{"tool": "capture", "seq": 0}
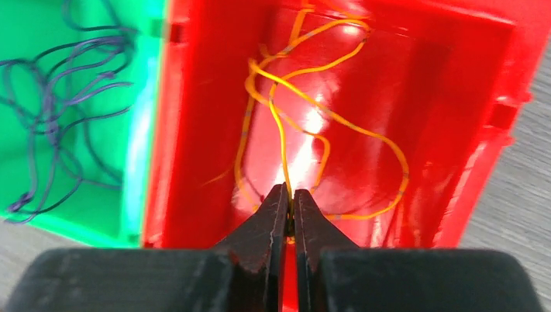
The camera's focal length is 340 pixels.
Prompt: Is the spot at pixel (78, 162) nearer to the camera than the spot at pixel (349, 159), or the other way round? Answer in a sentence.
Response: Comparing the spot at pixel (349, 159) with the spot at pixel (78, 162), the nearer to the camera is the spot at pixel (349, 159).

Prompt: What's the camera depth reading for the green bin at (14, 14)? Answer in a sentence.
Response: The z-distance from the camera to the green bin at (14, 14) is 177 mm.

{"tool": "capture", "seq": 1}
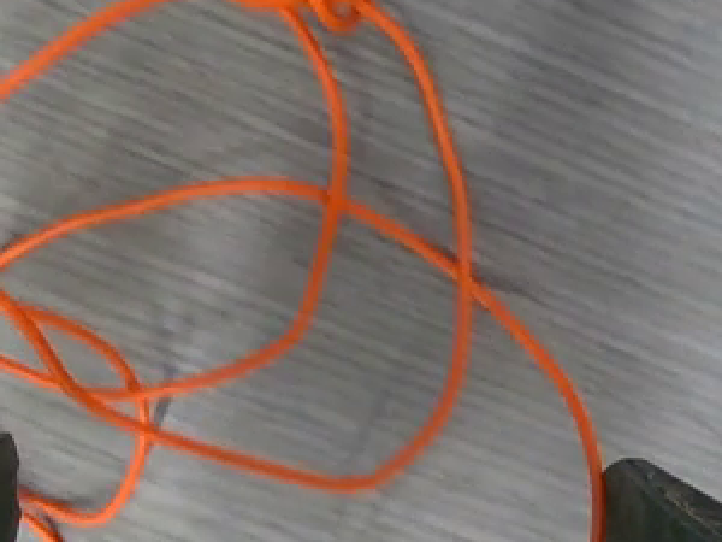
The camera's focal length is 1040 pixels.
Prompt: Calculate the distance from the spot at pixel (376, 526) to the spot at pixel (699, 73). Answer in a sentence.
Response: Taking depth into account, the spot at pixel (376, 526) and the spot at pixel (699, 73) are 90 mm apart.

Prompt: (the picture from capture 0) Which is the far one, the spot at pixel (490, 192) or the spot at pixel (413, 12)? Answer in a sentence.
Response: Of the spot at pixel (490, 192) and the spot at pixel (413, 12), the one with the larger depth is the spot at pixel (490, 192).

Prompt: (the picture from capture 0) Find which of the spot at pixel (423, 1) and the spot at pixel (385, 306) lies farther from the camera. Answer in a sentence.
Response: Looking at the spot at pixel (423, 1) and the spot at pixel (385, 306), the one further back is the spot at pixel (423, 1).

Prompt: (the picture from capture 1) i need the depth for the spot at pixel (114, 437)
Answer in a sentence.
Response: The camera is separated from the spot at pixel (114, 437) by 176 mm.

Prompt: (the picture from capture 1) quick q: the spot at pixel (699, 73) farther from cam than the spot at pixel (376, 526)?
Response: No.

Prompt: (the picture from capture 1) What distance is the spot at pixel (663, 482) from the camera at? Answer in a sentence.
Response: The picture puts the spot at pixel (663, 482) at a depth of 127 mm.

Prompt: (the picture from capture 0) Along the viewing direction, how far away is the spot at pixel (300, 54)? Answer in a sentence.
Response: From the lens, the spot at pixel (300, 54) is about 183 mm away.

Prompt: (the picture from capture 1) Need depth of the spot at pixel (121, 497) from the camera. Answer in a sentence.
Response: The depth of the spot at pixel (121, 497) is 179 mm.

